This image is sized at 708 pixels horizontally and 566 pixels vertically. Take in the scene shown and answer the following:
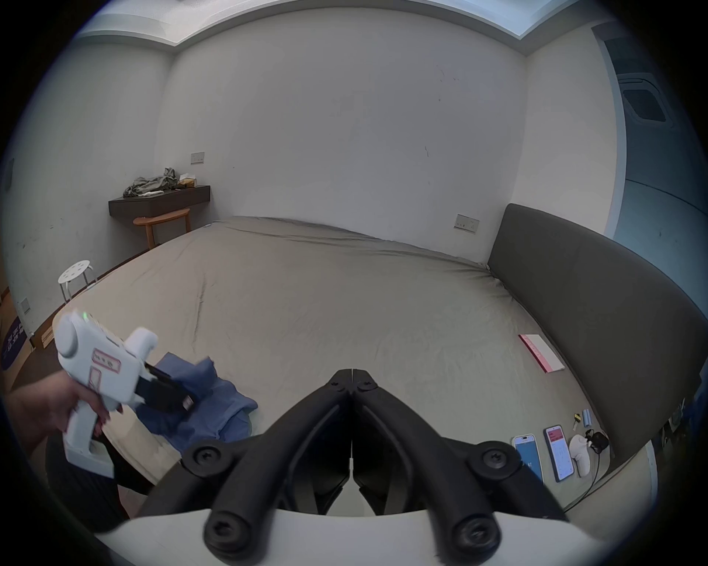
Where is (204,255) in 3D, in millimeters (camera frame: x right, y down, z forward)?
(-686, -128, 802)

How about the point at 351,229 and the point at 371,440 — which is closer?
the point at 371,440

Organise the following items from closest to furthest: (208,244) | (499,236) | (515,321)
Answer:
1. (515,321)
2. (208,244)
3. (499,236)

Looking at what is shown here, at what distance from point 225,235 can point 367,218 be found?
908mm

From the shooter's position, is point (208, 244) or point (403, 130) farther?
point (403, 130)

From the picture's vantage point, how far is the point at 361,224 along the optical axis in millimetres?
1390

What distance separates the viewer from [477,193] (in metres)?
1.17

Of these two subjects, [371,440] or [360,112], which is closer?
[371,440]

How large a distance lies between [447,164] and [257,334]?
1.39m

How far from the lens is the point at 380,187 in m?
1.26

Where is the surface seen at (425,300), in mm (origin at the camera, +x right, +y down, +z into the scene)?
(276, 68, 776)

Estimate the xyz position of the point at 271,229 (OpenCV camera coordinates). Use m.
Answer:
(-0.523, -0.341, 1.231)

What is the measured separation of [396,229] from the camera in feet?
4.50

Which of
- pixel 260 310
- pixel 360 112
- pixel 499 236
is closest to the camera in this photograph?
pixel 260 310

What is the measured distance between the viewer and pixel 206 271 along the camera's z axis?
690mm

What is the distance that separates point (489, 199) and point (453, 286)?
782mm

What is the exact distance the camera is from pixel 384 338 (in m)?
0.56

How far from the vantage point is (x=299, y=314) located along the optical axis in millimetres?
589

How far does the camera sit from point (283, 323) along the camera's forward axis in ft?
1.78

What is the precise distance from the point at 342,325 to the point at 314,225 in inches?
38.63

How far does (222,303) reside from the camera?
55.8 centimetres

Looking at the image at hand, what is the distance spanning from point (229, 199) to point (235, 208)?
95 millimetres

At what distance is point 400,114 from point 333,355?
1.39m
